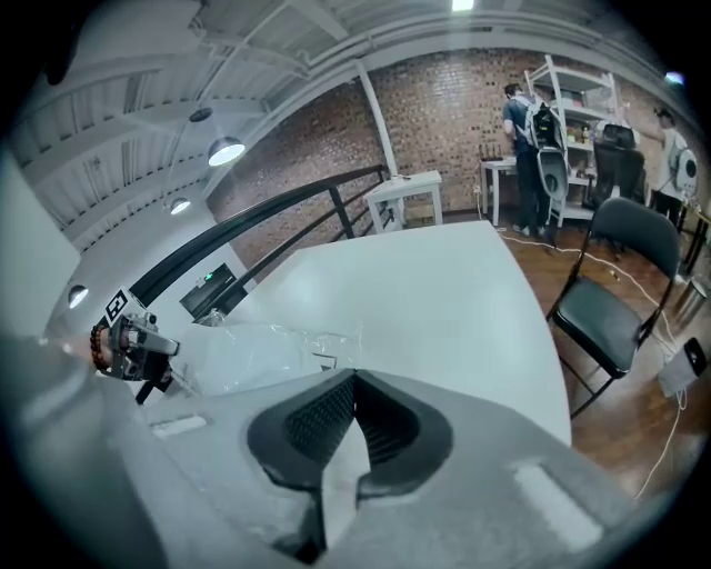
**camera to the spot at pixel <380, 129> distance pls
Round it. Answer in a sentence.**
The distance from the camera to the spot at pixel <380, 129> is 171 cm.

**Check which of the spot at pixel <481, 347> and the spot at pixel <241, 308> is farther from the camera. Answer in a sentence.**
Seen from the camera, of the spot at pixel <481, 347> and the spot at pixel <241, 308> the further one is the spot at pixel <241, 308>.

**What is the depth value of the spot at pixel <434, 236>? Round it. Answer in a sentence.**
The distance from the camera to the spot at pixel <434, 236> is 33 cm.

